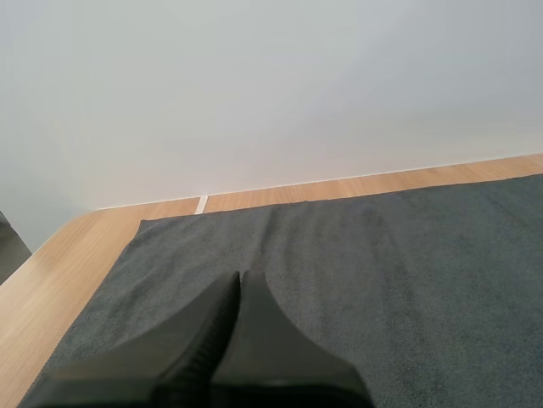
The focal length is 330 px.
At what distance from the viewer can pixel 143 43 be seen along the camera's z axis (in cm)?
39.7

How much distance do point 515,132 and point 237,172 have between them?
0.391m

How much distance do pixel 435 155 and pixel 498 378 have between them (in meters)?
0.325

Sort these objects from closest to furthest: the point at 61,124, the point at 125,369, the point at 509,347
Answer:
the point at 125,369 < the point at 509,347 < the point at 61,124

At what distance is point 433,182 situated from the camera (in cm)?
44.1

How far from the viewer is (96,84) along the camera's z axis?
0.422 meters

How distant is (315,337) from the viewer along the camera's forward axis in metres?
0.256

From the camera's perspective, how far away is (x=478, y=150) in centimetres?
46.3

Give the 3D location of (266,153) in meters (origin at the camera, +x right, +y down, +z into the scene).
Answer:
(-0.015, -0.068, 0.470)

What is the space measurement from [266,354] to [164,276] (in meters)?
0.314

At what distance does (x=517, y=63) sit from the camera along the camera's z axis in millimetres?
403

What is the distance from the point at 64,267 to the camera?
39.9 centimetres

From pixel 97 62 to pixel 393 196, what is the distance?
0.408 meters

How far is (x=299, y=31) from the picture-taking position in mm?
388

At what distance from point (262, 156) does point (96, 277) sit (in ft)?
0.848

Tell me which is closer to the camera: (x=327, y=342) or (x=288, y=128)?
(x=327, y=342)

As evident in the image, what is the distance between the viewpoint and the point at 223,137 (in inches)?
18.03

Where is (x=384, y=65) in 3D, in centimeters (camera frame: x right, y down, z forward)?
(13.3, -16.8, 40.7)

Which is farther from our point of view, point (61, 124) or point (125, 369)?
point (61, 124)

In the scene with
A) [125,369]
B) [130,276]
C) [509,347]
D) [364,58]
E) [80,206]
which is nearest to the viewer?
[125,369]

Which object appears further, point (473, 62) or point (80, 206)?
point (80, 206)

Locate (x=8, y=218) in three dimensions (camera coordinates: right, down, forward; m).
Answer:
(-0.436, 0.028, 0.531)

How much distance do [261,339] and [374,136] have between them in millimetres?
425
